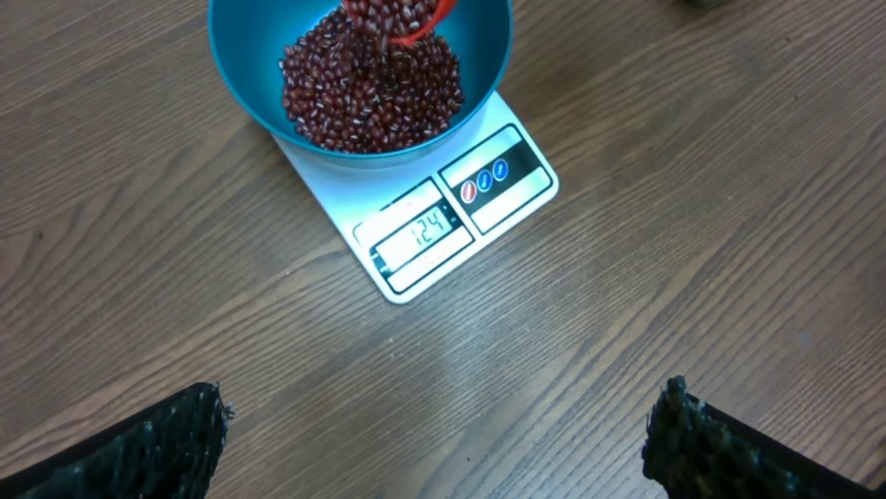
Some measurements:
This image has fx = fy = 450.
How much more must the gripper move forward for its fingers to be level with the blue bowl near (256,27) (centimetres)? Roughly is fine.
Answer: 24 cm.
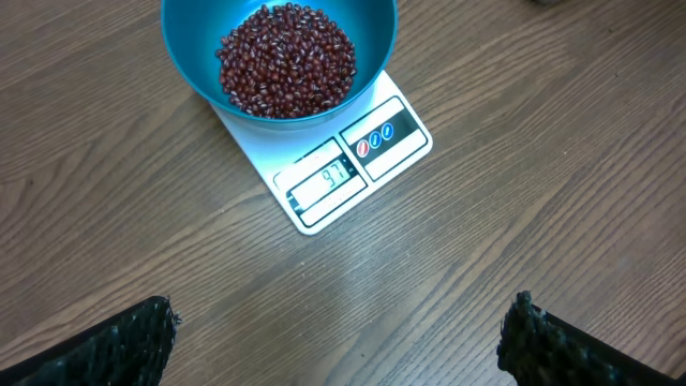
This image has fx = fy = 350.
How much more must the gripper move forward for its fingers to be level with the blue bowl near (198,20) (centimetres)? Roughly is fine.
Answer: 24 cm.
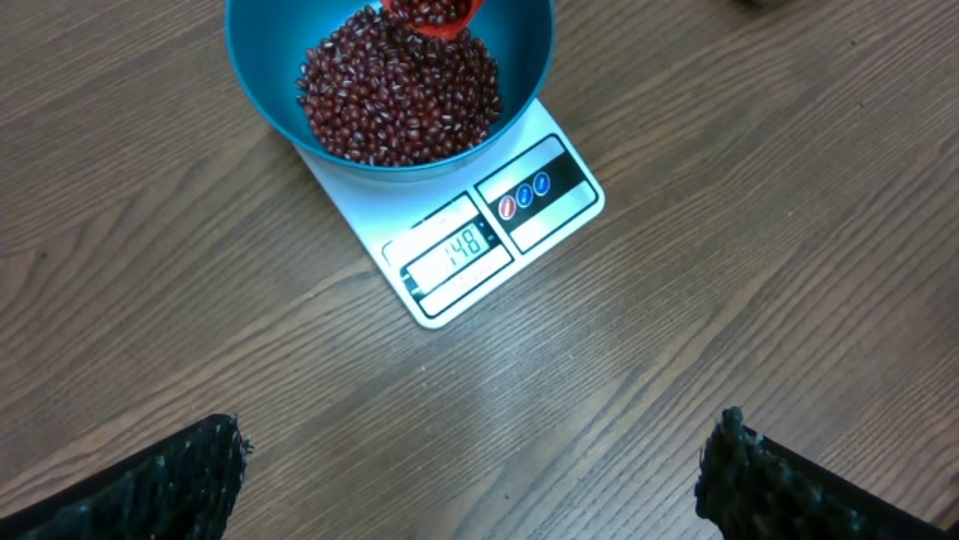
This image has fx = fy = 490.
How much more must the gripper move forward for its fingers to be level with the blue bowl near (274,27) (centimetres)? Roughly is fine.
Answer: 24 cm.
